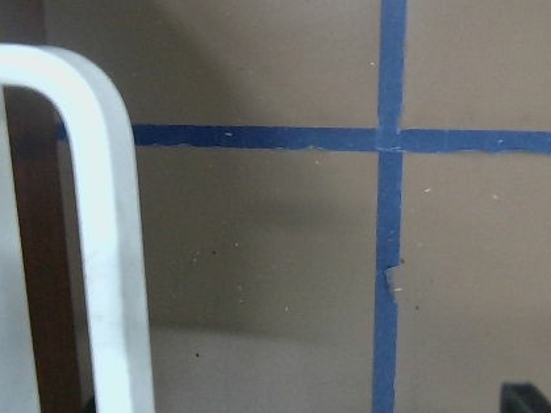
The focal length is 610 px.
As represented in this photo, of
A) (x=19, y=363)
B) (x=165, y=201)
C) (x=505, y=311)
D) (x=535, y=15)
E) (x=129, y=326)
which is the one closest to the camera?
(x=129, y=326)

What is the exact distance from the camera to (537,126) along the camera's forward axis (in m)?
0.24

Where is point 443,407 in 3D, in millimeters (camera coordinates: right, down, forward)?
(73, 87, 271)

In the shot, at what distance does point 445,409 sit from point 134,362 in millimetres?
185

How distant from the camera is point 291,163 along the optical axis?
26.0 centimetres

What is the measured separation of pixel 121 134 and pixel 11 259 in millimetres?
48

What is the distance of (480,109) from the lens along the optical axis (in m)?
0.24

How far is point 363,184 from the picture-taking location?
256 mm

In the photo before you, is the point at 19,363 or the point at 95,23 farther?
the point at 95,23

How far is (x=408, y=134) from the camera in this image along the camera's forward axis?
0.811 feet

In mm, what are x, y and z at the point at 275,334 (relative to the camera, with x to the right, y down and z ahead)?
(0, 58, 280)

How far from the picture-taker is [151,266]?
0.936 feet

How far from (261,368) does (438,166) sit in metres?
0.12

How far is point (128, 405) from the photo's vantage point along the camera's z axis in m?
0.13

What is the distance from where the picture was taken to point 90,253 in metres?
0.13

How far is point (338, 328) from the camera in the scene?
0.27m

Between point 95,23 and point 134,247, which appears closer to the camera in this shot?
point 134,247

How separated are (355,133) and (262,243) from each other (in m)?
0.06

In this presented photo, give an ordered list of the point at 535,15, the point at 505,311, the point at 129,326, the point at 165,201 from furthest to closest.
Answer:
the point at 165,201 → the point at 505,311 → the point at 535,15 → the point at 129,326

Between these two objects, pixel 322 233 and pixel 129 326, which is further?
pixel 322 233

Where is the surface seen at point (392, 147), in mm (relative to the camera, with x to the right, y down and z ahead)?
(48, -24, 250)

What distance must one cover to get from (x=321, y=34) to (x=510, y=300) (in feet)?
0.44

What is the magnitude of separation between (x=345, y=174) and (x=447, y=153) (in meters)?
0.04
